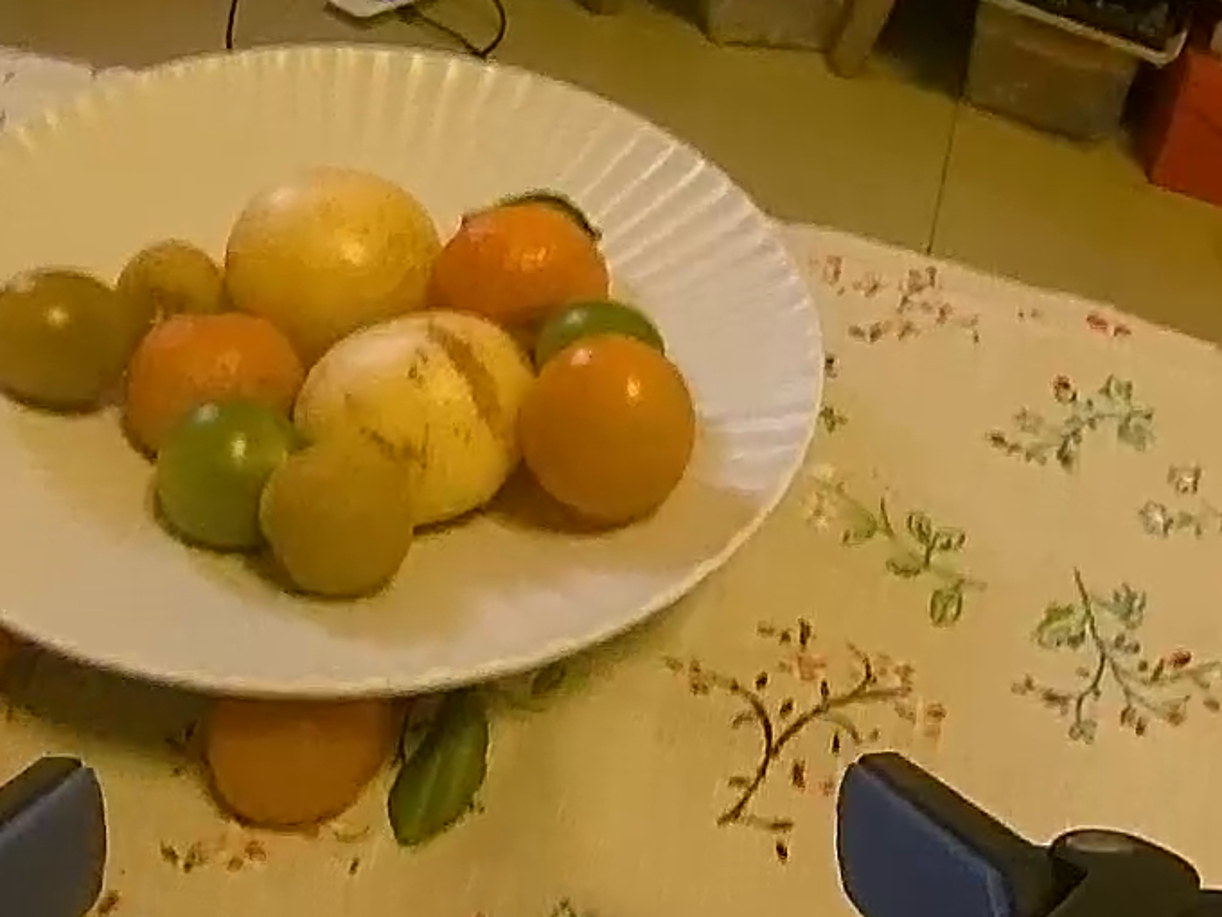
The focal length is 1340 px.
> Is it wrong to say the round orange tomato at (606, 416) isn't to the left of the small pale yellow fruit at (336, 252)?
no
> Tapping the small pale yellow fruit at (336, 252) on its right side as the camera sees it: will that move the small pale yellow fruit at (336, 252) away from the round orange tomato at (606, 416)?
yes
